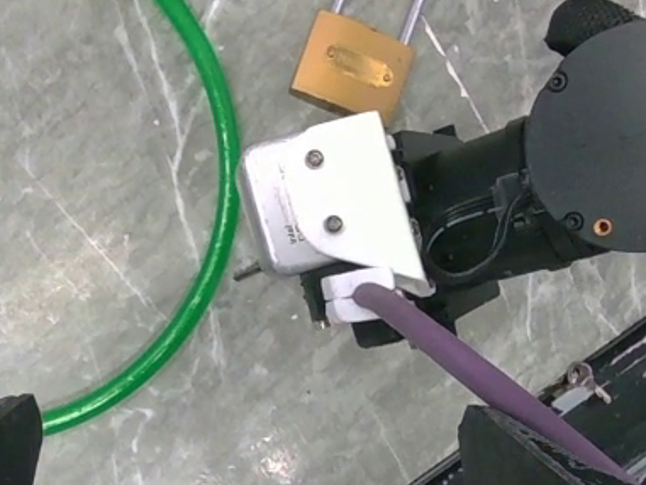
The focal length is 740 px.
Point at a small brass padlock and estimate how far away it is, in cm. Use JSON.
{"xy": [353, 68], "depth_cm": 38.2}
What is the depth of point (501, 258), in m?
0.268
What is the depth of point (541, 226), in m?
0.257
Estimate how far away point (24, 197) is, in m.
0.373
